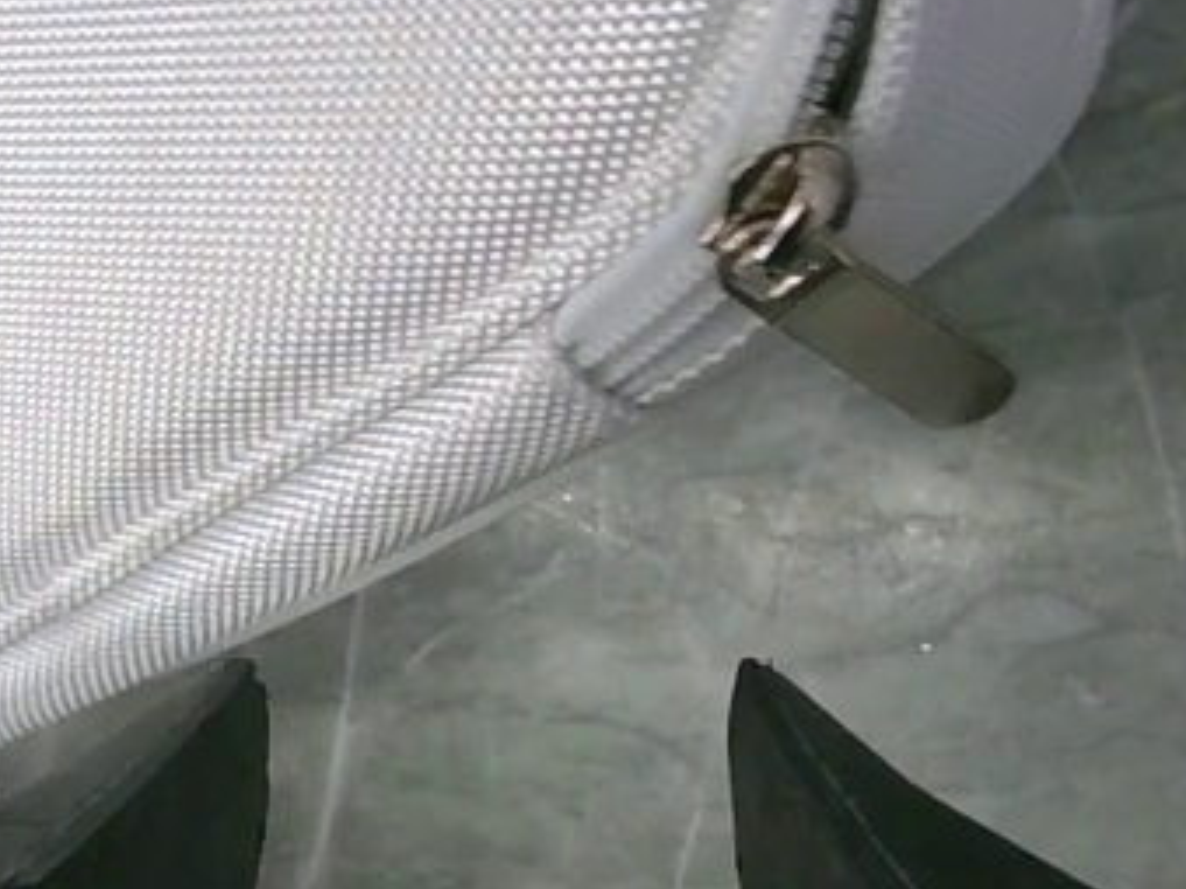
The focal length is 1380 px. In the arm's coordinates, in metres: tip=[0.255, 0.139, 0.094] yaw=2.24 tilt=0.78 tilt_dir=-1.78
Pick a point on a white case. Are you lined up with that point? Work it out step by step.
White case: at (40, 180)
Where the gripper would land if it went straight down: (793, 511)
Offset right in the image ≈ -0.050 m
Offset up in the image ≈ 0.053 m
Image right, in the arm's axes = (cos(yaw), sin(yaw)) = (cos(2.24), sin(2.24)) = (-0.620, 0.784)
Image up, in the arm's axes = (-sin(yaw), cos(yaw)) = (-0.784, -0.620)
Move = offset right × image right + offset up × image up = -0.050 × (-0.620, 0.784) + 0.053 × (-0.784, -0.620) = (-0.011, -0.072) m
Target = tip + move = (0.255, 0.139) + (-0.011, -0.072) = (0.244, 0.067) m
Length of the move = √((-0.011)² + (-0.072)²) = 0.073 m
Lined up (within 0.02 m)? 0.073 ≥ 0.02, so no
